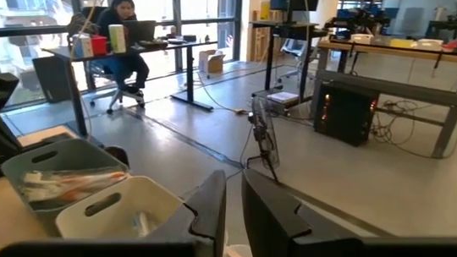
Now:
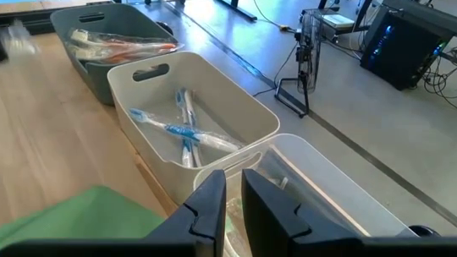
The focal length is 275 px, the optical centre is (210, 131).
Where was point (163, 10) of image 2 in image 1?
[126, 116]
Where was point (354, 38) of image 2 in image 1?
[302, 108]
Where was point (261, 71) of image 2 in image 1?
[226, 155]
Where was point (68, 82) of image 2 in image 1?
[21, 227]
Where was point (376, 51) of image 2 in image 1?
[324, 116]
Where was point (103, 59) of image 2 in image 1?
[57, 197]
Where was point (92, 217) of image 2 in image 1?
out of view
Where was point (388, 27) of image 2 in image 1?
[327, 95]
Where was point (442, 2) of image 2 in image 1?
[361, 68]
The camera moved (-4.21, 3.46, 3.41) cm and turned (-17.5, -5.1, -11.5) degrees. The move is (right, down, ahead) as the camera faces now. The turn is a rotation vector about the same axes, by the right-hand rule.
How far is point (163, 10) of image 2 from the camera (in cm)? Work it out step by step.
Match in image 1: (126, 116)
Lens distortion: small
Corrected for the turn = (126, 116) rotated by (17.5, 5.1, 11.5) degrees = (161, 14)
Shift in y = 14 - 10 = 4 px, too small to triangulate
Depth by eye ~ 290.0 cm
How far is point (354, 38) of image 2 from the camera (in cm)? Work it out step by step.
Match in image 1: (302, 108)
Lens distortion: small
Corrected for the turn = (302, 108) rotated by (17.5, 5.1, 11.5) degrees = (349, 41)
Shift in x = 349 - 354 = -5 px, too small to triangulate
Depth by eye ~ 290.1 cm
